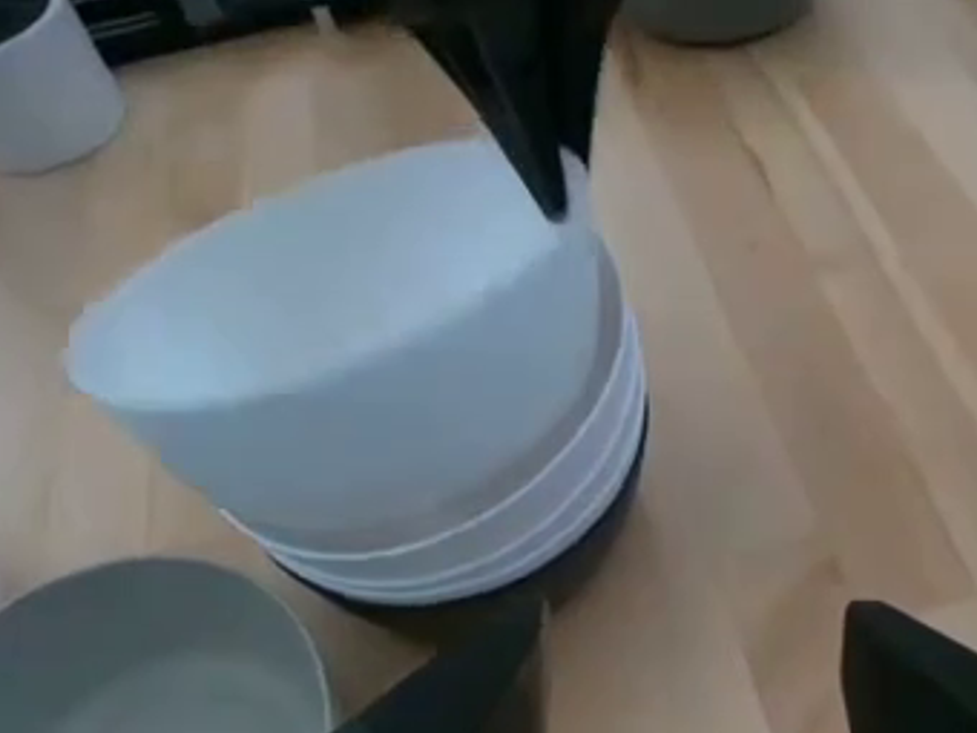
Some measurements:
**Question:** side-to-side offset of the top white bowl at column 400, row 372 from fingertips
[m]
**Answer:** left 0.070m

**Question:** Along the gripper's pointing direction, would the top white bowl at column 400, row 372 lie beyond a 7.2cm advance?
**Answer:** yes

